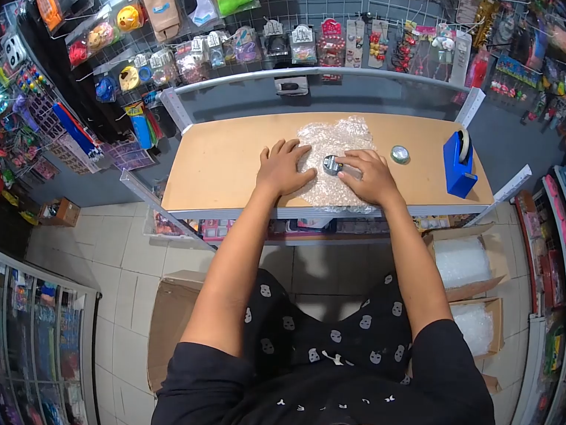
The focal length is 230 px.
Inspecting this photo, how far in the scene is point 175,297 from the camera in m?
0.783

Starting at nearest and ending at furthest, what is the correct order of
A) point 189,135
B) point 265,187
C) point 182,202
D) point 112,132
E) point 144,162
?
point 265,187
point 182,202
point 189,135
point 112,132
point 144,162

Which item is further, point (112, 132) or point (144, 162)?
point (144, 162)

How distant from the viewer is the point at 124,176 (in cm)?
39.3

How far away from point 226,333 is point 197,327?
0.041m

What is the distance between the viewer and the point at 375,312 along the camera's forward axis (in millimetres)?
571

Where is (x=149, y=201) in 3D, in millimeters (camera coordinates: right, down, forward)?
(-309, -26, 465)

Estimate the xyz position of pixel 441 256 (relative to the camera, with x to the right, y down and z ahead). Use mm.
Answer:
(518, 143, 607)

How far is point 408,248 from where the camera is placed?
0.377 meters

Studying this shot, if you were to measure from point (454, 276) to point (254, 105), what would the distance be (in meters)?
0.907

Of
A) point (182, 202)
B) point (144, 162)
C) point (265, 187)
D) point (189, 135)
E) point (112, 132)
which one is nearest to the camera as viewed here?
point (265, 187)

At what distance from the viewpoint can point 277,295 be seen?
649mm

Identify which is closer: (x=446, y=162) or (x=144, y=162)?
(x=446, y=162)

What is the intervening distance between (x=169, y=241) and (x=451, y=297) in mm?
1428

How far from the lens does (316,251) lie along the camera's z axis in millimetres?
1153

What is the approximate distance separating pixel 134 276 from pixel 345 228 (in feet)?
4.481

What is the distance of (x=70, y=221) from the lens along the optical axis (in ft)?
4.778

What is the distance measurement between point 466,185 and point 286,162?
432 millimetres

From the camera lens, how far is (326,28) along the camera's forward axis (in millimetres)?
439

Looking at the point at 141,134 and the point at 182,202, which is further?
the point at 141,134

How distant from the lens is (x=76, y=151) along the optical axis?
85.5 centimetres

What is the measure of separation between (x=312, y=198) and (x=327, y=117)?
0.825 feet

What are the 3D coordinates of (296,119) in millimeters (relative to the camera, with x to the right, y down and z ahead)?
(35, -254, 586)
